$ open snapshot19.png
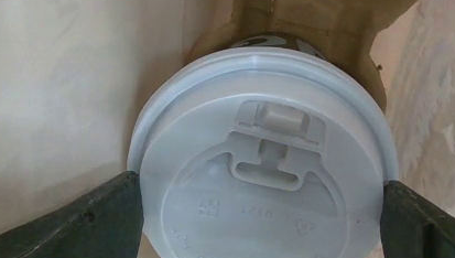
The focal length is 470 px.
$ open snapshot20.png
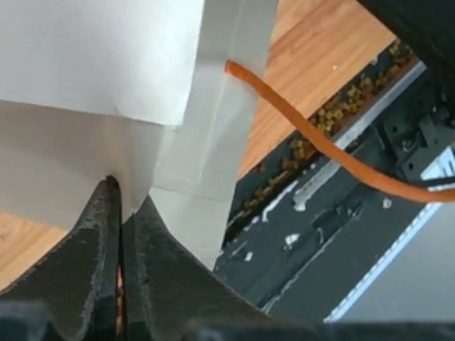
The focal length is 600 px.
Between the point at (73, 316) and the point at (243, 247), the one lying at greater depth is the point at (243, 247).
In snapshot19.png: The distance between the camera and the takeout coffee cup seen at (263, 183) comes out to 0.13 meters.
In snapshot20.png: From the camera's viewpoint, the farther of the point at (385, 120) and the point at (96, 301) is the point at (385, 120).
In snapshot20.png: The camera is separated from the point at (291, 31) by 0.48 meters.
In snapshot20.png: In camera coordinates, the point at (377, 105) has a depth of 0.55 meters.
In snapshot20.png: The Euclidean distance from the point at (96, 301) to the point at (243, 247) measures 0.40 meters.
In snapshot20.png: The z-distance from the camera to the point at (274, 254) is 0.49 meters.
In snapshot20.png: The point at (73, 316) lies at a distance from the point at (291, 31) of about 0.44 meters.
